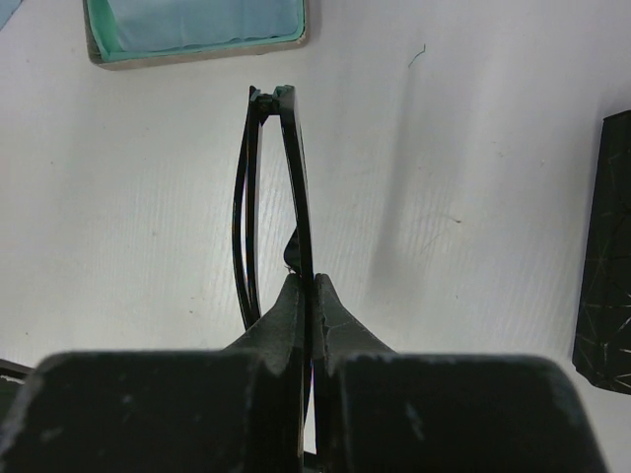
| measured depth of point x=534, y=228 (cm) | 25 |
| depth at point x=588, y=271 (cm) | 24 |
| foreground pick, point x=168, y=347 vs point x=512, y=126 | point x=512, y=126 |
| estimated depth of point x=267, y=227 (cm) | 29 |
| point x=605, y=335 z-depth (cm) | 23 |
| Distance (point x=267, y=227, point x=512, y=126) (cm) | 18 |
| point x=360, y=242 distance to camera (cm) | 28 |
